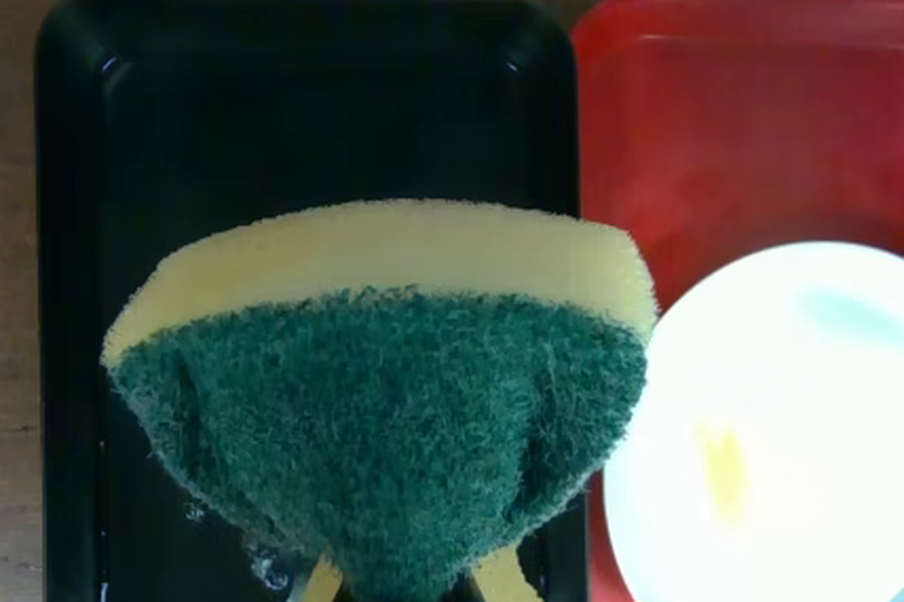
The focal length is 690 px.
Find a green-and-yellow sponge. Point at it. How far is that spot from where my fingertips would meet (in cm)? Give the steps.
Where the fingertips would meet: at (409, 586), depth ≈ 9.5 cm
Green-and-yellow sponge: at (374, 353), depth ≈ 6.0 cm
Forward = object depth − fingertip depth = 6.0 − 9.5 = -3.5 cm
Right of the fingertips ≈ -0.3 cm
Down from the fingertips ≈ -3.3 cm
Straight-line distance = √(forward² + right² + down²) = √((-3.5)² + (-0.3)² + (-3.3)²) = 4.8 cm
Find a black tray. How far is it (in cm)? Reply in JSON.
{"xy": [241, 108], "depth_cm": 27.3}
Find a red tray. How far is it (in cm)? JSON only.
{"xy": [801, 117], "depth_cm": 29.9}
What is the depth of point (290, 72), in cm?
27.4
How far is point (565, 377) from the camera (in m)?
0.064
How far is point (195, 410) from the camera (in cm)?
6.8
